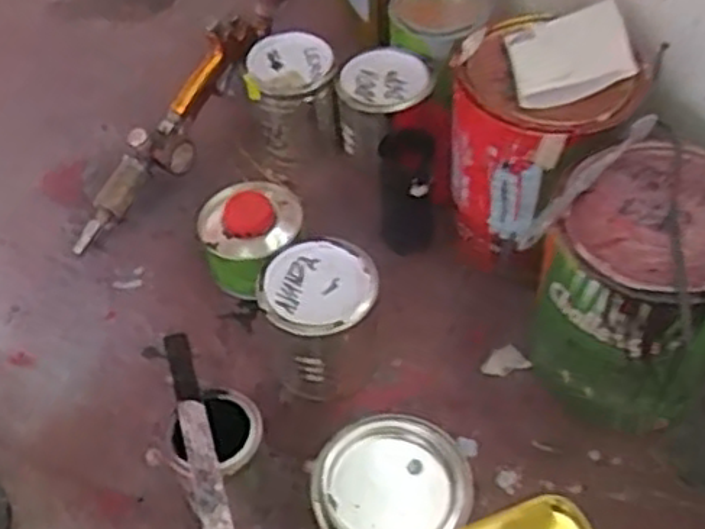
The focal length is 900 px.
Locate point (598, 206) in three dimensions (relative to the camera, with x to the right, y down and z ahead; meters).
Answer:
(0.198, -0.047, 0.717)

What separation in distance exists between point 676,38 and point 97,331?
608mm

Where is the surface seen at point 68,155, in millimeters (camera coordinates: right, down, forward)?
(-338, -129, 1080)

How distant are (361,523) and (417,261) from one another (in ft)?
1.233

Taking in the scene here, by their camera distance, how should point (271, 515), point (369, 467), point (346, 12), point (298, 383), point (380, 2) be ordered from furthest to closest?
point (346, 12)
point (380, 2)
point (298, 383)
point (271, 515)
point (369, 467)

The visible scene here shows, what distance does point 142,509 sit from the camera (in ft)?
2.488

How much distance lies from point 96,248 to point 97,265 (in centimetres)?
2.2

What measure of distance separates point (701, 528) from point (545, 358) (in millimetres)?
184

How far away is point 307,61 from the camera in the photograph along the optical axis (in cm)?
99.3

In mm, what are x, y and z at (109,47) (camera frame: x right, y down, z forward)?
(-328, -293, 1221)

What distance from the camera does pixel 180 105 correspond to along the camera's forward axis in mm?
1004

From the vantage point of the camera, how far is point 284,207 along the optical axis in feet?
2.953

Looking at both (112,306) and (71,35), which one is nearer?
(112,306)

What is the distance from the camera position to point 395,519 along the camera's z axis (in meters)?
0.623

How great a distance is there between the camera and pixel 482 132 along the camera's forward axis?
30.67 inches

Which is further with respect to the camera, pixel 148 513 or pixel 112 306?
pixel 112 306

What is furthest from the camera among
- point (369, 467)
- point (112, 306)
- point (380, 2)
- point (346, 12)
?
point (346, 12)

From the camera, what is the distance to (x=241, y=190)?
90.5cm

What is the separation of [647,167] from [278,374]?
377 millimetres

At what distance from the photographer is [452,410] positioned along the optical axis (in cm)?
80.5

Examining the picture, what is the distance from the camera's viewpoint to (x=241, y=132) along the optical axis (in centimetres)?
107.3

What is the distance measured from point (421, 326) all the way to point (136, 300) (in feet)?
0.952
